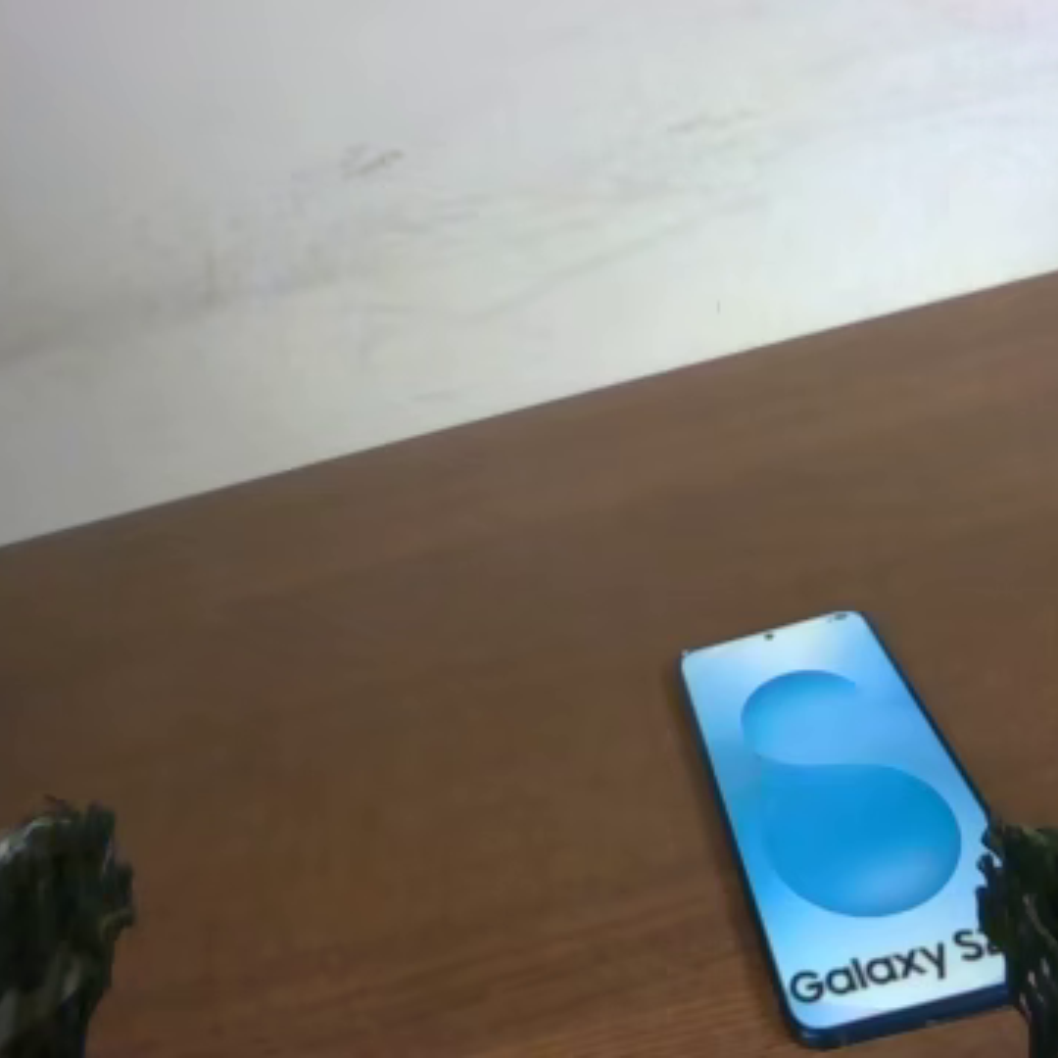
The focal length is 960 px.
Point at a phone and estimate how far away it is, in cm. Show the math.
Pixel: (844, 789)
Opposite edges: (743, 859), (973, 789)
Size in pixels = sqrt((973 - 743)^2 + (859 - 789)^2) = 240 px
True size: about 7.4 cm
Depth = focal length * true size / size in pixels = 960 * 7.4 / 240 = 29.6 cm
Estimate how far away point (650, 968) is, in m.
0.27
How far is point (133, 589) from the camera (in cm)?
54.7
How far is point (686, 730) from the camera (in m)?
0.35
